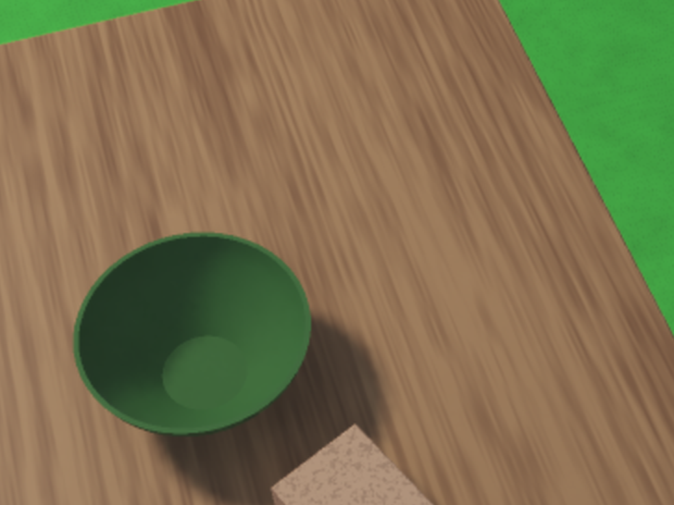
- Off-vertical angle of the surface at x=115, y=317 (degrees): 36°
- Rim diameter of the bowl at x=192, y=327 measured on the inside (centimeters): 10.6 centimetres
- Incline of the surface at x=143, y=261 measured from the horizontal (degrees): 68°
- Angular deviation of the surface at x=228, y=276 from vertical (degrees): 37°
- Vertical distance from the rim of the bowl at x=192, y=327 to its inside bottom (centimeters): 4.2 centimetres
